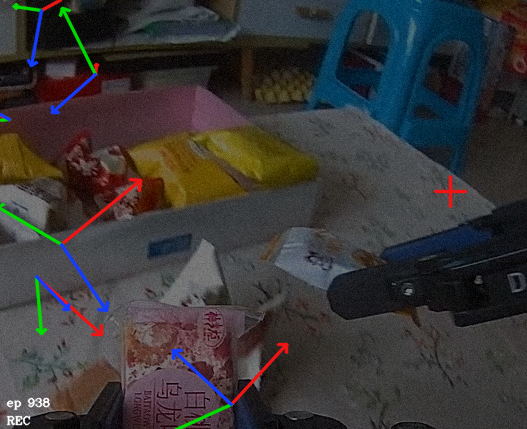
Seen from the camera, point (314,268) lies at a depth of 8.1 inches.
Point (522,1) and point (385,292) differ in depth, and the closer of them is point (385,292).
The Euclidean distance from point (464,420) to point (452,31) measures 43.1 inches.
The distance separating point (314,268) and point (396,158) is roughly 16.1 inches.
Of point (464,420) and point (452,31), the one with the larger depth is point (452,31).
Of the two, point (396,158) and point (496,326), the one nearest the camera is point (496,326).
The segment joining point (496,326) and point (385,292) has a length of 9.5 inches.
